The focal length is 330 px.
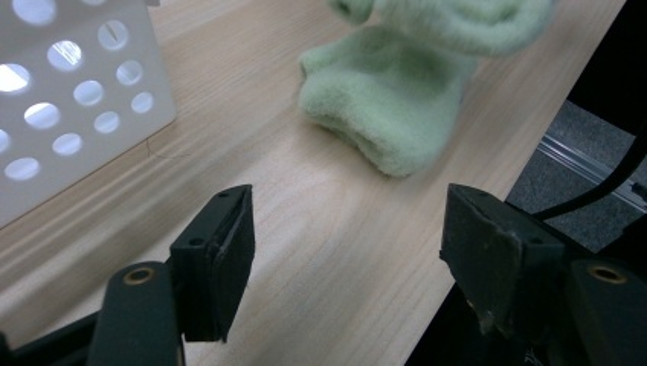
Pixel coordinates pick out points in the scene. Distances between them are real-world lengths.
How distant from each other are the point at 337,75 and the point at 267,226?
7.3 centimetres

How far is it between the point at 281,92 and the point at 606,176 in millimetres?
1365

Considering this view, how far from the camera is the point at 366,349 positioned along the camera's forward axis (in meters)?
0.12

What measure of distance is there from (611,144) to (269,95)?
4.905 feet

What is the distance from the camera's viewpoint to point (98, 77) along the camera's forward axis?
109 millimetres

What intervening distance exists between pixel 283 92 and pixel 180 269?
12.7cm

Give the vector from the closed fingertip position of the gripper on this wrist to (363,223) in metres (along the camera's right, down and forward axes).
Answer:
(0.008, 0.010, 0.027)

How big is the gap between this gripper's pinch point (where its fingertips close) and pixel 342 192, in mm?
34

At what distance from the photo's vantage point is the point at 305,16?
0.695ft

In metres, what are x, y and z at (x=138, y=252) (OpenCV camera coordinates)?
(-0.069, 0.026, 0.122)

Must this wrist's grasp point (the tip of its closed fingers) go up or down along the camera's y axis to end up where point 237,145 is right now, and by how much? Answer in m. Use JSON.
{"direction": "up", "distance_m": 0.025}

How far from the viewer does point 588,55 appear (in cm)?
23.1

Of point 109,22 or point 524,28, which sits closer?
point 109,22

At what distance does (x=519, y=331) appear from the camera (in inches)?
2.61

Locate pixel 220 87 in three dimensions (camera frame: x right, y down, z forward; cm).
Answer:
(-5.3, -4.9, 17.0)

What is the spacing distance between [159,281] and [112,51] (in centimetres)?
8.5

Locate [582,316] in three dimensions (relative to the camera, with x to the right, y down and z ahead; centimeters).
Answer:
(4.2, 2.1, 5.3)

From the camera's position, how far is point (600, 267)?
0.06m

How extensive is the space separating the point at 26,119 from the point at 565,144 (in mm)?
1440

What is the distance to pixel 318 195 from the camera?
0.14 metres

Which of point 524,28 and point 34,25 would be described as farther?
point 524,28

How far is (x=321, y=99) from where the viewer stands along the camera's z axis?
0.480ft

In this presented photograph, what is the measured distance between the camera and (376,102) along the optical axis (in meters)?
0.14

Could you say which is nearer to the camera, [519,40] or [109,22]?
[109,22]

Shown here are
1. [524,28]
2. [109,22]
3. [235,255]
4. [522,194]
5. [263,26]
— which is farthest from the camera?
[522,194]

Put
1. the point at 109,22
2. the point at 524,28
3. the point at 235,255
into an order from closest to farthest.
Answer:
1. the point at 235,255
2. the point at 109,22
3. the point at 524,28

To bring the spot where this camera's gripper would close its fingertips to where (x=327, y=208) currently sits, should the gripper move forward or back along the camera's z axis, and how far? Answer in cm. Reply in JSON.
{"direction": "forward", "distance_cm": 2.9}
